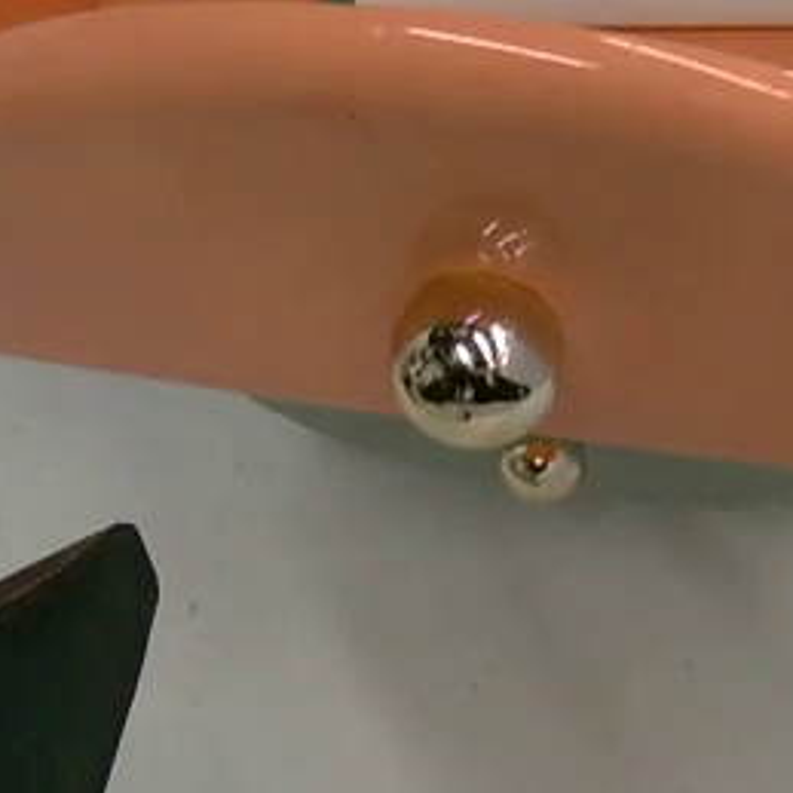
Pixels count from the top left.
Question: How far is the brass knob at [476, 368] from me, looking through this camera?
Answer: 15.1 cm

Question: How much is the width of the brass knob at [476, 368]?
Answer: 2.1 cm

